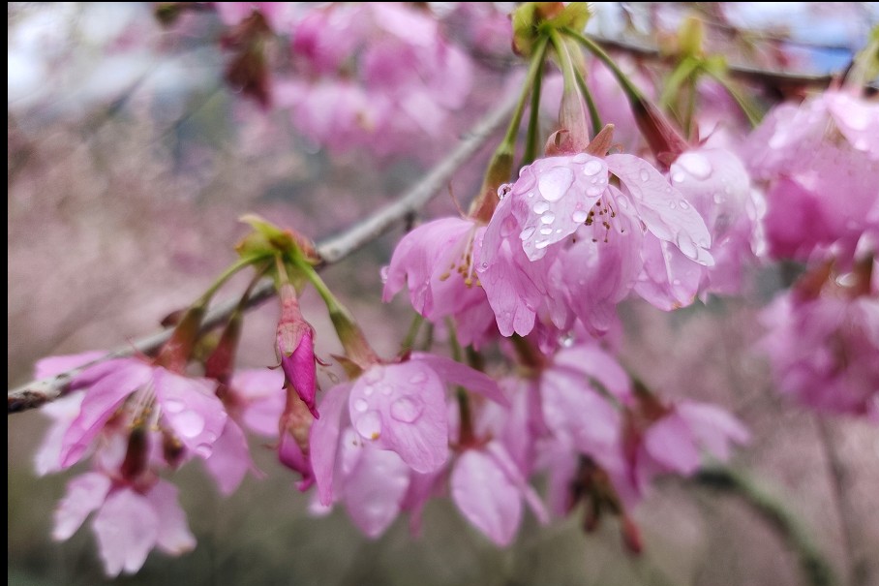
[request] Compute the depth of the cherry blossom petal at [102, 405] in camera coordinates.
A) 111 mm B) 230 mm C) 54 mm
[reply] A
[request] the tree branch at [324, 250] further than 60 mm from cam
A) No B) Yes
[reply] B
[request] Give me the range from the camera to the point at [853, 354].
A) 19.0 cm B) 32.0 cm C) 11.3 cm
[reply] A
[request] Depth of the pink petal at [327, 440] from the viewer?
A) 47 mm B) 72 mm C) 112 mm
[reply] C
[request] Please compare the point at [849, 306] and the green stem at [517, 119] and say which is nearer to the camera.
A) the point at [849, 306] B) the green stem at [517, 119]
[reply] B
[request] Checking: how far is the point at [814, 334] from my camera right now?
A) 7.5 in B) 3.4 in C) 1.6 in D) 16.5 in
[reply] A
